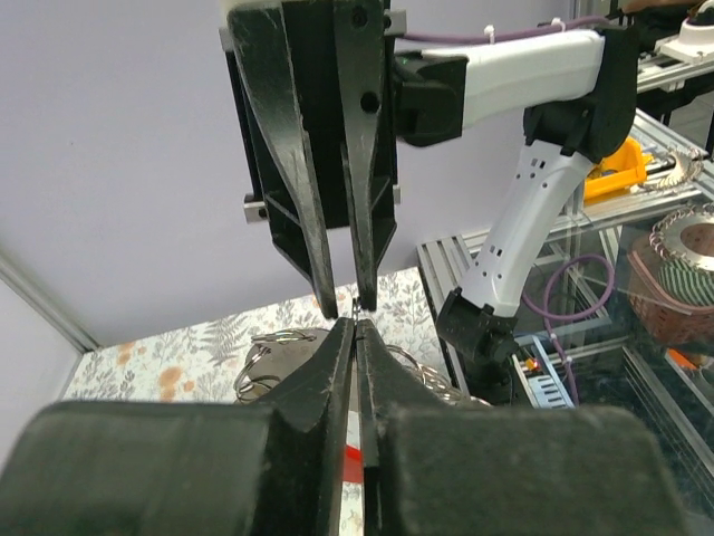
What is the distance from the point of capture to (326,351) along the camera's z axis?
4.38 inches

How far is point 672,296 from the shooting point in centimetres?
64.6

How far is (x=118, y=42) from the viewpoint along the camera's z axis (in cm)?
58.6

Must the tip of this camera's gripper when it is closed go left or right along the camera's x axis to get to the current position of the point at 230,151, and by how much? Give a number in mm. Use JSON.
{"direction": "left", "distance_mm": 205}

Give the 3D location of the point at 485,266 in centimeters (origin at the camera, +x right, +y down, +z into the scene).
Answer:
(14.6, -0.9, 50.2)

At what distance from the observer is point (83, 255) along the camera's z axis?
31.20 inches

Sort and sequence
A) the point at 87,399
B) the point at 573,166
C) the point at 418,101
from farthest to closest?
the point at 87,399 → the point at 573,166 → the point at 418,101

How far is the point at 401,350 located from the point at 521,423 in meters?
0.629

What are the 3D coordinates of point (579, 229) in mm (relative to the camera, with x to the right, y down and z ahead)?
(402, -81, 787)

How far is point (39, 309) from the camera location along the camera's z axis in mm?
836

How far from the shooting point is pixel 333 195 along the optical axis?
210 millimetres

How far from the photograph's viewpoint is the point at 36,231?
75.2 cm

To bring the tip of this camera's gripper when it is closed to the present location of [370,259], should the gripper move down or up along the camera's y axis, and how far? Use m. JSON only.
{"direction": "up", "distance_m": 0.024}

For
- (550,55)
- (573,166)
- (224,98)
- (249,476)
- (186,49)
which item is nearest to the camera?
(249,476)

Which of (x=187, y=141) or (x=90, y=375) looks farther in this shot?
(x=90, y=375)

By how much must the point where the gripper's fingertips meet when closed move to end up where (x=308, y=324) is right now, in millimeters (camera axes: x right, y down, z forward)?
(-88, 72, 630)

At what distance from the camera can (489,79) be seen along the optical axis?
328 mm

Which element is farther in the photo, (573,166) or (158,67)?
(158,67)

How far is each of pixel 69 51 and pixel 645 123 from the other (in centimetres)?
111.4

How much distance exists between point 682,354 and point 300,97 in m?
0.615

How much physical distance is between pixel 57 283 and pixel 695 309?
1081 mm

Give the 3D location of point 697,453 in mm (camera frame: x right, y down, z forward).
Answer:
(371, 197, 470)

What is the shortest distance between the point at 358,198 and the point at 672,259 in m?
0.699

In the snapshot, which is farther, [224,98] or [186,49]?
[224,98]

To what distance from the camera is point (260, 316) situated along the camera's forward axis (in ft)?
2.718

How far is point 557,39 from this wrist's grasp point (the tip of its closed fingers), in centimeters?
35.3

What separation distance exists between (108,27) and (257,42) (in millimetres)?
561
